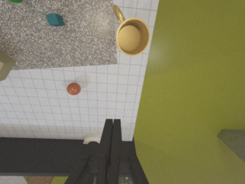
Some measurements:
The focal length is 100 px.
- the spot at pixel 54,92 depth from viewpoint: 0.336m
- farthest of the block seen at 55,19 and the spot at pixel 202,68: the spot at pixel 202,68
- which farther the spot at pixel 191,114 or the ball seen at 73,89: the spot at pixel 191,114
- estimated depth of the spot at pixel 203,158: 1.817m
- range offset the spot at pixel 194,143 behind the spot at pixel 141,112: 0.326m
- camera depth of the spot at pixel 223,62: 1.048m
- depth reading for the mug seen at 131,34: 0.264m
